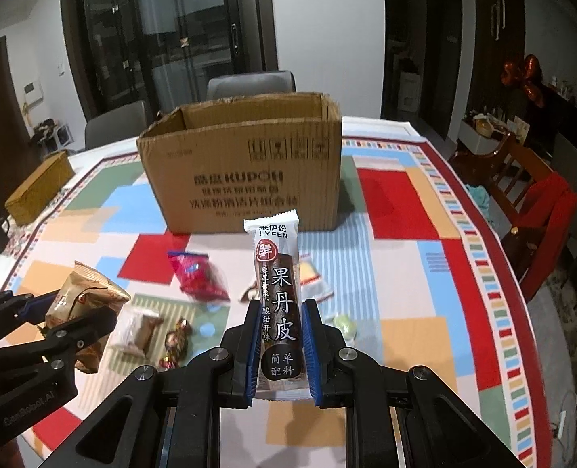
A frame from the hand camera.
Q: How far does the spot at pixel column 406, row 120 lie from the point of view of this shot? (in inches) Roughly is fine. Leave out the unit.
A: 106
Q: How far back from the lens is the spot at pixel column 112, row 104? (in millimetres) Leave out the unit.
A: 1445
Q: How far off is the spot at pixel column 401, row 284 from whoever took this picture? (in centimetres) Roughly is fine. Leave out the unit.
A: 26
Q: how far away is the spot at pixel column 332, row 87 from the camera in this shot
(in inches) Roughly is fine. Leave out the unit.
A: 48
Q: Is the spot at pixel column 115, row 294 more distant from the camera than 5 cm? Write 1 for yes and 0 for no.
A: 1
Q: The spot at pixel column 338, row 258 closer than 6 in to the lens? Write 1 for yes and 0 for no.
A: 0
